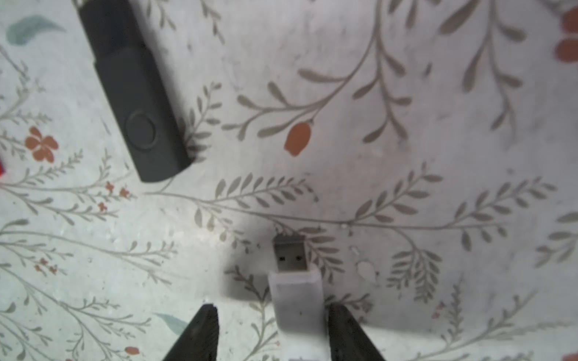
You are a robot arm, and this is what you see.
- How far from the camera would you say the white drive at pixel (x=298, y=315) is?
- About 10.1 cm from the camera.
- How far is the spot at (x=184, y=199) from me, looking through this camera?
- Somewhere near 9.3 cm.
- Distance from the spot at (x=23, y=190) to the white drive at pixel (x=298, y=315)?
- I'd say 12.8 cm.
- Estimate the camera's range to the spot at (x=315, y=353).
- I'd say 10.7 cm.
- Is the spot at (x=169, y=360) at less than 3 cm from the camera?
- No
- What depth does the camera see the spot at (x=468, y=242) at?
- Roughly 8.7 cm from the viewpoint.
